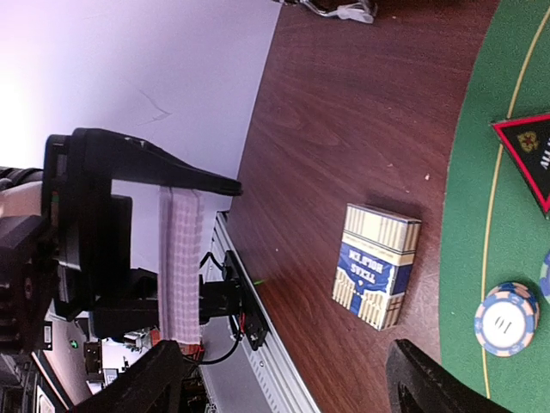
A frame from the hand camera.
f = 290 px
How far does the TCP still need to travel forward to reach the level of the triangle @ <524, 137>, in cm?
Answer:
6.3 cm
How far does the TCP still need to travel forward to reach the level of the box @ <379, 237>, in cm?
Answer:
12.4 cm
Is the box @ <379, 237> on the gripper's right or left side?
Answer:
right
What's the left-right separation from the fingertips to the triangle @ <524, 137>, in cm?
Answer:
right by 13.6 cm
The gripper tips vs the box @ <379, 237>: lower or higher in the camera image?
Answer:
lower
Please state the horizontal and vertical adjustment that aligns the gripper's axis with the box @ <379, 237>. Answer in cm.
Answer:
right by 7.4 cm, then down by 2.2 cm
